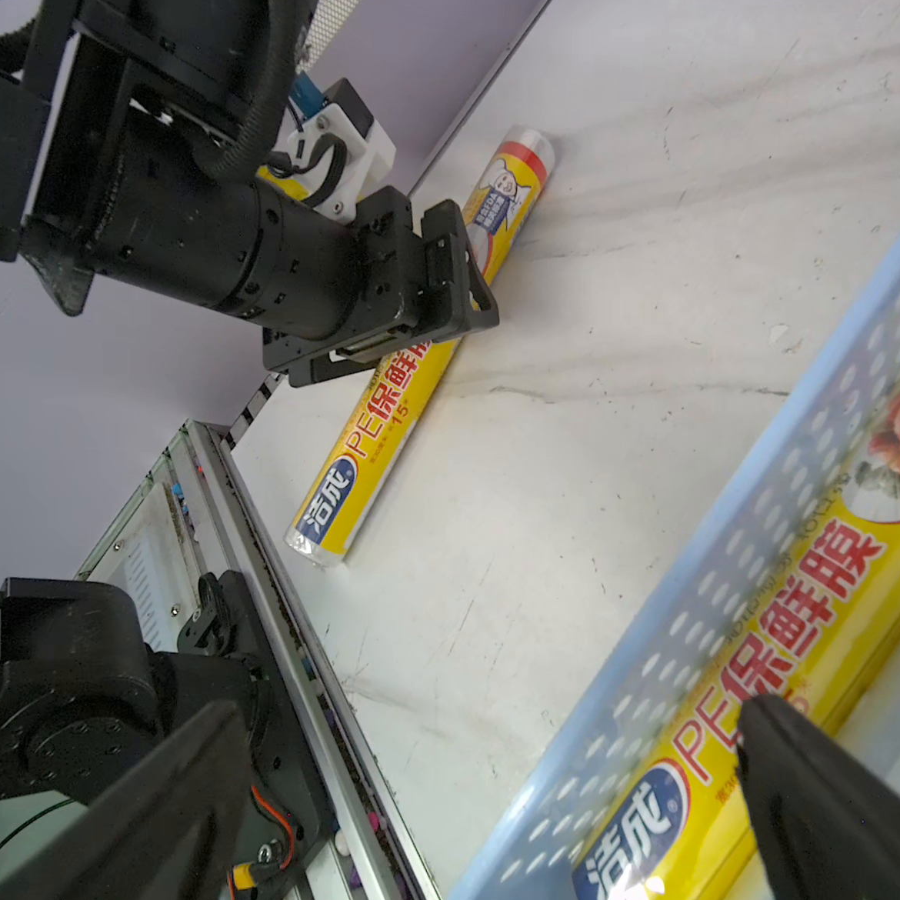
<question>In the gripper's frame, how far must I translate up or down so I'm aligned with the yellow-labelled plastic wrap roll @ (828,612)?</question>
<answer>0.033 meters down</answer>
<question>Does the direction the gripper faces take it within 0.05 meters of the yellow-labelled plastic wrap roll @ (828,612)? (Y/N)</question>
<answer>N</answer>
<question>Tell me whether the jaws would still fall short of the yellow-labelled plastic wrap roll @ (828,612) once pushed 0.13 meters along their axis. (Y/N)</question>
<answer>N</answer>
